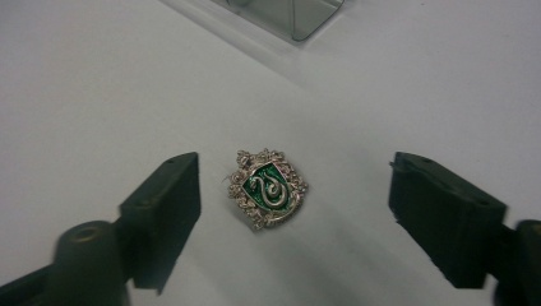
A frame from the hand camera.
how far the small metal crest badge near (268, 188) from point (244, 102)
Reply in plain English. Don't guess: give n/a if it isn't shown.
I'd say 6.1 centimetres.
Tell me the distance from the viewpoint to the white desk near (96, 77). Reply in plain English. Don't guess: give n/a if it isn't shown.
19.1 centimetres, roughly.
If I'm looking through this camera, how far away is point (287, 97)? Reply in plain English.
16.5 centimetres, roughly.
